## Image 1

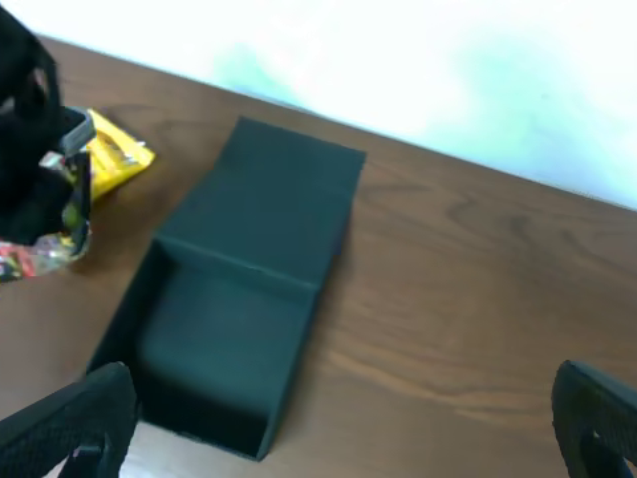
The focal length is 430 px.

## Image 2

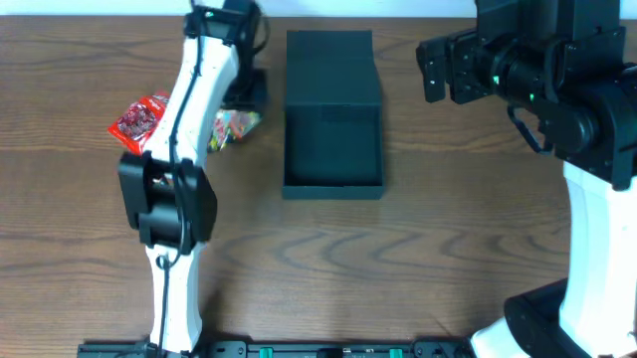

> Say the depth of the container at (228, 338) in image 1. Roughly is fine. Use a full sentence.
The distance from the camera to the container at (228, 338) in image 1 is 53 centimeters.
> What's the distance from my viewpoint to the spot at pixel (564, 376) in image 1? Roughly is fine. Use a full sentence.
The distance between the camera and the spot at pixel (564, 376) in image 1 comes out to 9 centimeters.
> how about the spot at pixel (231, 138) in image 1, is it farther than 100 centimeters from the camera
No
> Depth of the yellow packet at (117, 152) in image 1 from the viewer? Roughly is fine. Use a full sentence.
The camera is separated from the yellow packet at (117, 152) in image 1 by 60 centimeters.
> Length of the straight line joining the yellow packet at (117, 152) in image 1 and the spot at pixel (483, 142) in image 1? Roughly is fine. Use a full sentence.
A string stretched from the yellow packet at (117, 152) in image 1 to the spot at pixel (483, 142) in image 1 would measure 52 centimeters.
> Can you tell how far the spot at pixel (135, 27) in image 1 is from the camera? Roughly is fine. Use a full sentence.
From the lens, the spot at pixel (135, 27) in image 1 is about 65 centimeters away.
